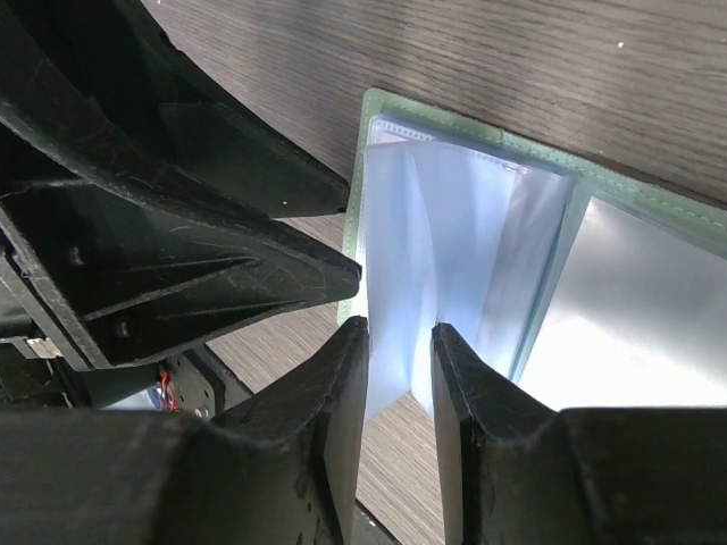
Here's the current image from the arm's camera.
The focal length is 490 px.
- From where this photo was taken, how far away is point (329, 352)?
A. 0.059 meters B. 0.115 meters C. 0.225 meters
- B
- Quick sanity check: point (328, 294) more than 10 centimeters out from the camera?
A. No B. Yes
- B
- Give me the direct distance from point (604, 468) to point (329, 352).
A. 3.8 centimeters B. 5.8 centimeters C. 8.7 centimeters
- C
